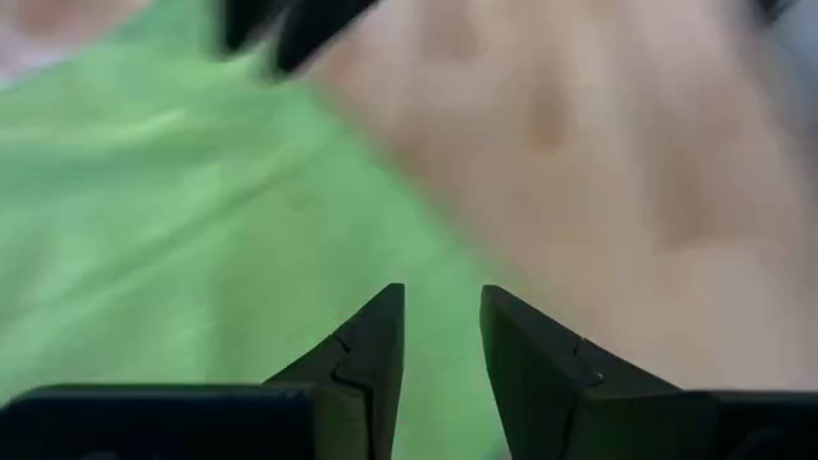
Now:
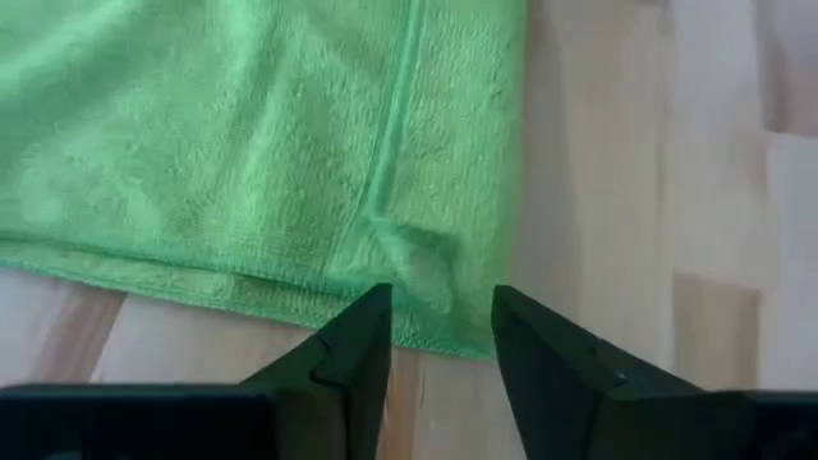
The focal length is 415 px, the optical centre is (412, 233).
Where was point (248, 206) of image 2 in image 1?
hidden
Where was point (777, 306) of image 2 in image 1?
hidden
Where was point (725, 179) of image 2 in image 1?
[642, 296]
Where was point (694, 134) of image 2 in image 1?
[609, 261]
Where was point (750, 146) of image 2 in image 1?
[656, 262]
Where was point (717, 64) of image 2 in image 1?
[614, 195]
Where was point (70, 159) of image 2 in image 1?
hidden
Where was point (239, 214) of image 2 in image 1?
hidden
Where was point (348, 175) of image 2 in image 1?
hidden
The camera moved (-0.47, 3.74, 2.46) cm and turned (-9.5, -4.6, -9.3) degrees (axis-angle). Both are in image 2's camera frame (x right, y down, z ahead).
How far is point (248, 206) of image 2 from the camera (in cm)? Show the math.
In image 1: hidden, so can't triangulate
Depth by eye ≈ 14.0 cm
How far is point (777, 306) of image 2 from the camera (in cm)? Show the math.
In image 1: hidden, so can't triangulate
Depth by eye ≈ 14.5 cm
